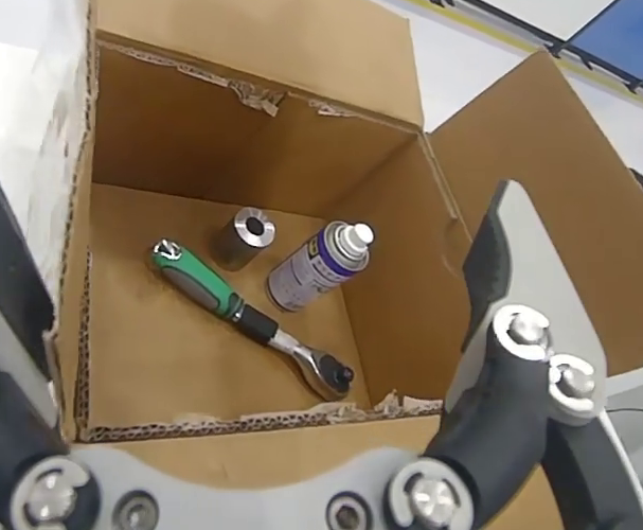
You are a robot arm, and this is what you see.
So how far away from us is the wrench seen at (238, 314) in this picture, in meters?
0.433 meters
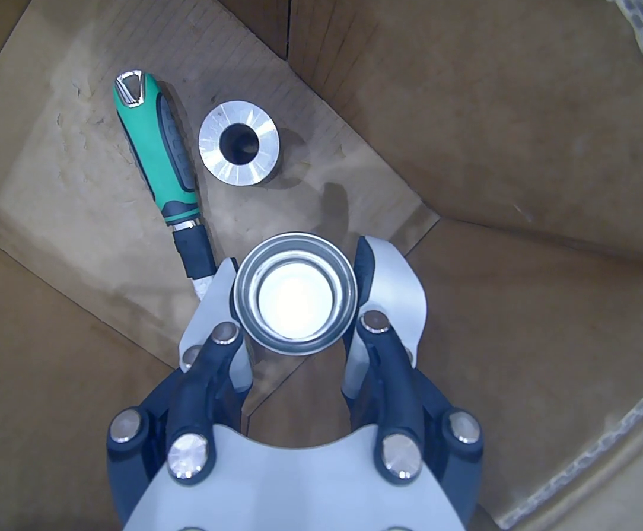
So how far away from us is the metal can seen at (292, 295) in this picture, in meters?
0.088 meters
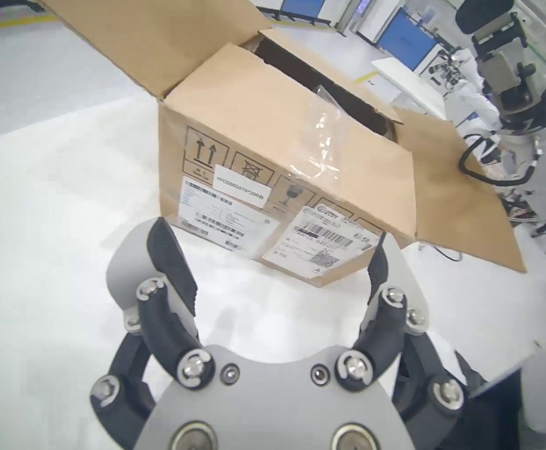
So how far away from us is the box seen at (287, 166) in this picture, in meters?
0.162 meters
